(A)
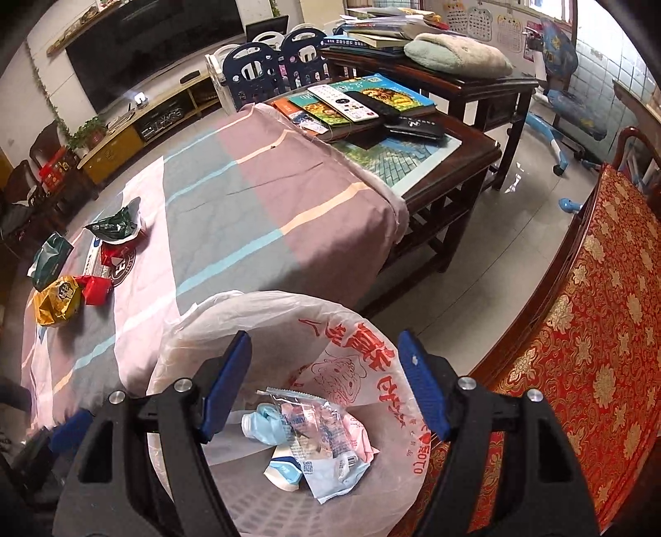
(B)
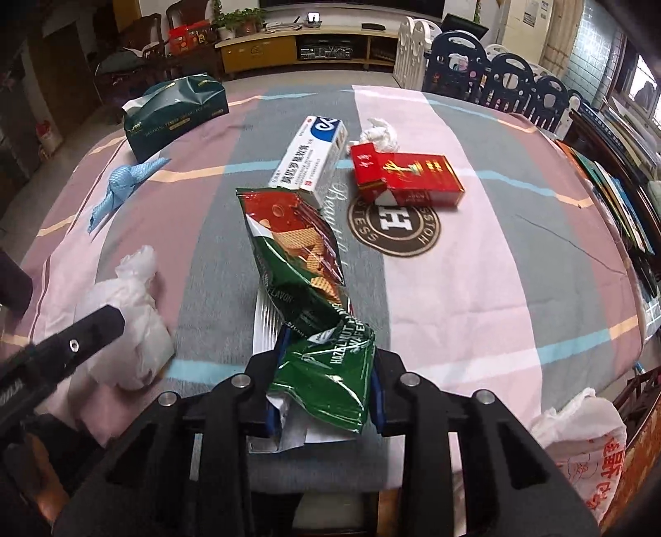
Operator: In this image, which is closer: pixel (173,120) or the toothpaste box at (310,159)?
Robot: The toothpaste box at (310,159).
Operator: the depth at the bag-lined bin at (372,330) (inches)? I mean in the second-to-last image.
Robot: 8.4 in.
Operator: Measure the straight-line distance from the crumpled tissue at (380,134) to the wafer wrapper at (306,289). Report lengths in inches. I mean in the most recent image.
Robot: 7.8 in.
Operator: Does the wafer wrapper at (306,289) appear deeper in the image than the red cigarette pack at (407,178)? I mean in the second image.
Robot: No.
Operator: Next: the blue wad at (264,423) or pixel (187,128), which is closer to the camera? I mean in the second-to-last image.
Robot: The blue wad at (264,423).
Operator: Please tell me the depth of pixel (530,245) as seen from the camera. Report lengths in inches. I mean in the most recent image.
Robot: 7.8 in.
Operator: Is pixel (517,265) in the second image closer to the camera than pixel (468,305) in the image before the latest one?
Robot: Yes.
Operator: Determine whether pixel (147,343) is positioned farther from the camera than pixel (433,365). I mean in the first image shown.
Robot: Yes.
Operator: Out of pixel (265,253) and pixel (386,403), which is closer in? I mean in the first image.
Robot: Pixel (386,403).
